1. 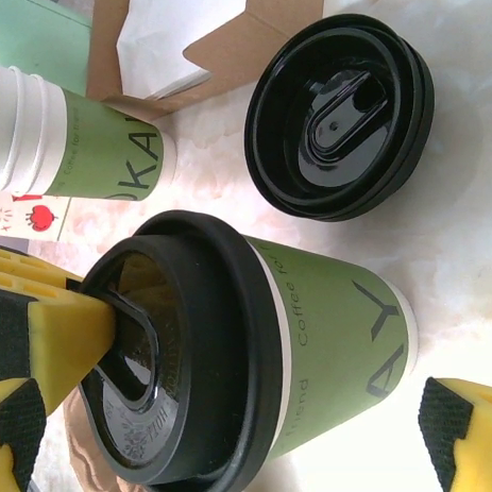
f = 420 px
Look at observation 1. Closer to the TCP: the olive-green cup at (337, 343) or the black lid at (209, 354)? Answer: The black lid.
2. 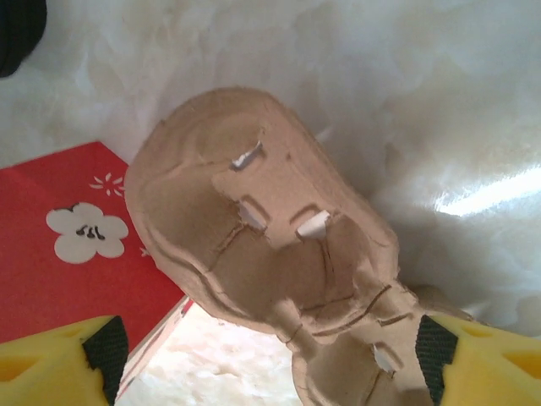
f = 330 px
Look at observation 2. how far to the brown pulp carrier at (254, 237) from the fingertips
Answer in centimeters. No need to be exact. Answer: 9 cm.
